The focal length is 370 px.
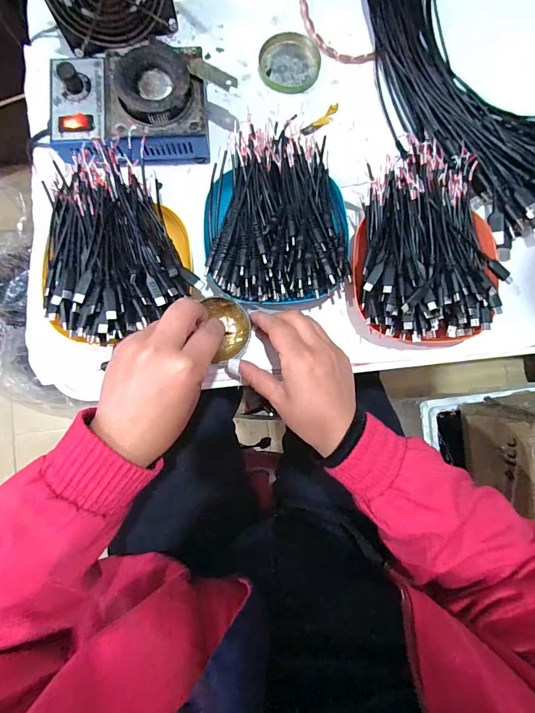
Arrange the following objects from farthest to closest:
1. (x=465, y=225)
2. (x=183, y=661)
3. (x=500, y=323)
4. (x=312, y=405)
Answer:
(x=500, y=323) > (x=465, y=225) > (x=312, y=405) > (x=183, y=661)

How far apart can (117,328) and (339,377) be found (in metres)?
0.19

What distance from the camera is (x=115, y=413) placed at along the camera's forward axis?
0.26 meters

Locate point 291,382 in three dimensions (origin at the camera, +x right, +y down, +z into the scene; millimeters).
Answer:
(20, 22, 307)

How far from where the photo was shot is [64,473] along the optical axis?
24.9cm

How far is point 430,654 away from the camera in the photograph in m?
0.21

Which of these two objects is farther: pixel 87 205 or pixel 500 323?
pixel 500 323

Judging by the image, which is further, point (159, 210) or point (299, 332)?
point (159, 210)

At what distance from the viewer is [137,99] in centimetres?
33.4

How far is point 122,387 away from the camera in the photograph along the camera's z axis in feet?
0.83

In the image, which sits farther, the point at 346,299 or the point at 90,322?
the point at 346,299

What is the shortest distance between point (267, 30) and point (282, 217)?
0.808 feet

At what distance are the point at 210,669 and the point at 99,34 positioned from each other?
559 millimetres

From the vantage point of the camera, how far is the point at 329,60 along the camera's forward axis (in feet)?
1.34

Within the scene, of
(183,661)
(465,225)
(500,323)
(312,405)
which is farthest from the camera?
(500,323)

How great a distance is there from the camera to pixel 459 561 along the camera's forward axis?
0.970 feet

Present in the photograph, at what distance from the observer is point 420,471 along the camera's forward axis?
304mm

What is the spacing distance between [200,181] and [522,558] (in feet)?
1.50

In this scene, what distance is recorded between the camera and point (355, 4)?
1.352 feet

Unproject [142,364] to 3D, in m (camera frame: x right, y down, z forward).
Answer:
(-0.083, 0.005, 0.245)

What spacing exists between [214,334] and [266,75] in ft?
1.05

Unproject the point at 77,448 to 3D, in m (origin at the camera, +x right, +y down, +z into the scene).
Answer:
(-0.130, 0.063, 0.252)

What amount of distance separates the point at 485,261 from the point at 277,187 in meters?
0.20
